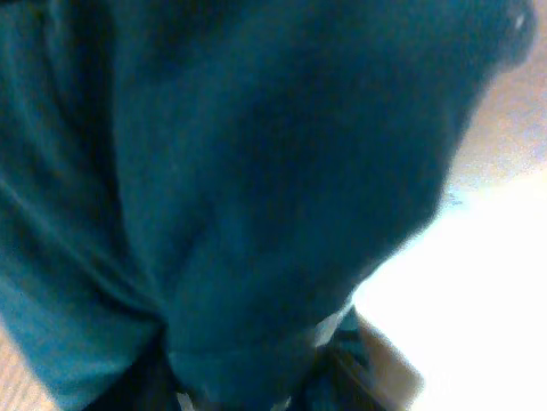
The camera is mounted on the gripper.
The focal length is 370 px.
Depth reading at the spot at x=34, y=19, in centimeters? Just the number. 9.7
Of the spot at x=90, y=353 and the spot at x=513, y=112, which lies nearer to the camera? spot at x=513, y=112
Compute the depth of the spot at x=89, y=273 in camera coordinates. Measure in centimeters. Just the number. 11.1
